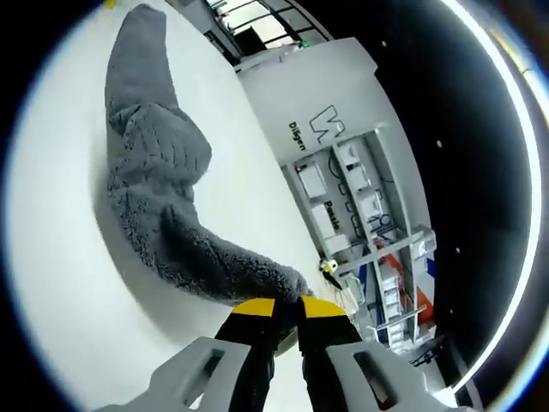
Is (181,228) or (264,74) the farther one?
(264,74)

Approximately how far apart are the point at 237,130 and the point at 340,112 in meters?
2.42

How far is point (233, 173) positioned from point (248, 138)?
0.27 meters

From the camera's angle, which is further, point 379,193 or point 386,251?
point 379,193

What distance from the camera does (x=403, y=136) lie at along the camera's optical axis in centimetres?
224.7

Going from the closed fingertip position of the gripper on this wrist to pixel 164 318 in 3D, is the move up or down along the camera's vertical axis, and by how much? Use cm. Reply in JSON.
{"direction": "down", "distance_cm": 3.1}

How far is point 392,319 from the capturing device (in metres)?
2.40

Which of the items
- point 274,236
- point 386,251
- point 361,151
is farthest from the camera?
point 361,151

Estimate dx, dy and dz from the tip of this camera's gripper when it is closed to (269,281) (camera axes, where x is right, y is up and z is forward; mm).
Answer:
(-22, 9, -5)

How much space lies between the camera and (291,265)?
48.8 centimetres

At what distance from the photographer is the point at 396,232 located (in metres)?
2.57

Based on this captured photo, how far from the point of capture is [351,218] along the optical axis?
2.68 metres

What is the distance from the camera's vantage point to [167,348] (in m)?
0.10

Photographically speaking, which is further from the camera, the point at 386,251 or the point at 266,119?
the point at 266,119

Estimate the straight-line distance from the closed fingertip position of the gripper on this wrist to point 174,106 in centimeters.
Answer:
27.3

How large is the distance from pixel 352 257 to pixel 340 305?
2214 mm

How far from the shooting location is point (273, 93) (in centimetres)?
230.7

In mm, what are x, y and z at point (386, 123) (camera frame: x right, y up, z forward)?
(1200, 1090, 1723)

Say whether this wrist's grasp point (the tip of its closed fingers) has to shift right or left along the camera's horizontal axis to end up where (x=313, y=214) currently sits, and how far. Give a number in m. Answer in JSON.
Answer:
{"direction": "right", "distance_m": 0.340}

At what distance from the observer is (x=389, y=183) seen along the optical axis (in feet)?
6.95

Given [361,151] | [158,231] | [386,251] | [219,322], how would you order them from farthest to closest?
[361,151] → [386,251] → [219,322] → [158,231]

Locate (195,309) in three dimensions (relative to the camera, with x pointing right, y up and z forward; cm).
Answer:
(-8.9, -9.3, 14.6)

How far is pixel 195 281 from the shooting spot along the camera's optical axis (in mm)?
132

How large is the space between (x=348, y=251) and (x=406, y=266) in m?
1.06

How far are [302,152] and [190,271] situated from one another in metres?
2.64

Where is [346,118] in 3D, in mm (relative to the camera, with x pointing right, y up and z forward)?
(903, 1443, 2334)

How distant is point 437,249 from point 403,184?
4.823 feet
